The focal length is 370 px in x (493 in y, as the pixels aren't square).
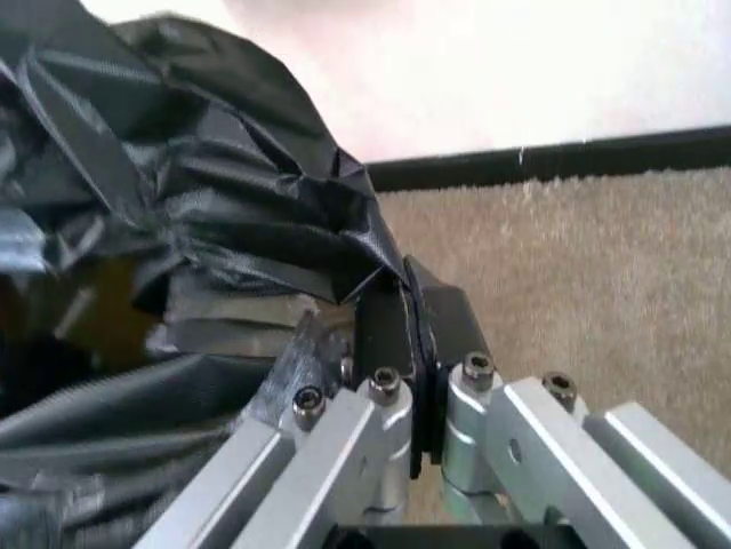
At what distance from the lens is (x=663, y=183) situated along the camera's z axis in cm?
48.8

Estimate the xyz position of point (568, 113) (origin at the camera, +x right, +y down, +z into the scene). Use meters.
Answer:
(0.267, -0.155, 0.474)

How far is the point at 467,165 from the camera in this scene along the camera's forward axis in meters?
0.568

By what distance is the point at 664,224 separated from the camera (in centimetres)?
46.9

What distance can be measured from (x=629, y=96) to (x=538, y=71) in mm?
113

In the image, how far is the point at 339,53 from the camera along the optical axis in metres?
0.476

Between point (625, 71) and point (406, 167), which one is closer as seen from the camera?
point (625, 71)

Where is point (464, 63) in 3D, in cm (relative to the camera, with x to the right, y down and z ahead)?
(12.6, -19.4, 45.2)

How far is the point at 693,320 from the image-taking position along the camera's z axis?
42.2cm

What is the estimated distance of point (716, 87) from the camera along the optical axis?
0.414m

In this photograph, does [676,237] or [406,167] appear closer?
[676,237]

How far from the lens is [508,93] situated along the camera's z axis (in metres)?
0.471

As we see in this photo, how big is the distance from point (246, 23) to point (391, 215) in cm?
30.2

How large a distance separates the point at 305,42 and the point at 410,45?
134mm

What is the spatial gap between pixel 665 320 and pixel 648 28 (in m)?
0.245

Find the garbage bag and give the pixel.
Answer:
[194, 229]

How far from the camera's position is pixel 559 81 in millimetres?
445
